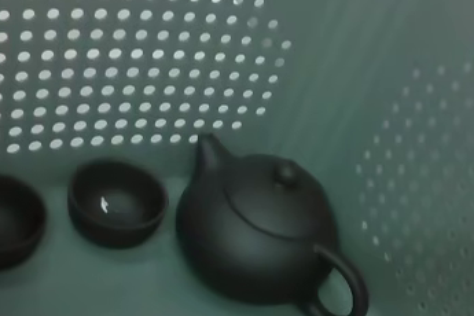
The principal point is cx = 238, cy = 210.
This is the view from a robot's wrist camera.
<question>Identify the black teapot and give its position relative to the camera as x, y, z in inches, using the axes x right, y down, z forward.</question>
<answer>0.2, 0.3, 15.1</answer>
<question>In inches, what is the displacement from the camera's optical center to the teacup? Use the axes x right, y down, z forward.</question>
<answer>-2.3, -0.1, 15.8</answer>
